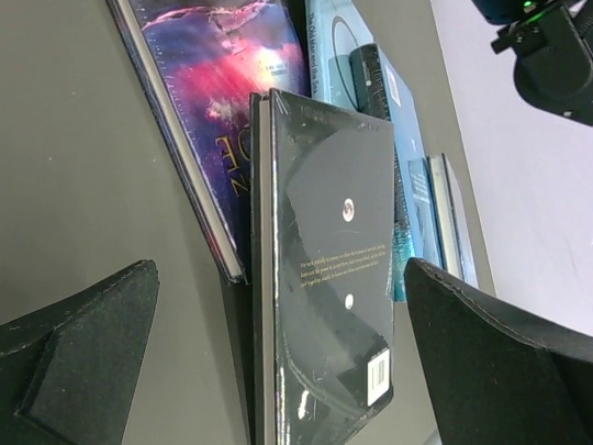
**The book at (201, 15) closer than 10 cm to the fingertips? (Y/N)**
N.

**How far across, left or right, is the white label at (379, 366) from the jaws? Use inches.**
2.9 in to the right.

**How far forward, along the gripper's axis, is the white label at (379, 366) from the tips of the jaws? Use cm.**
3.6 cm.

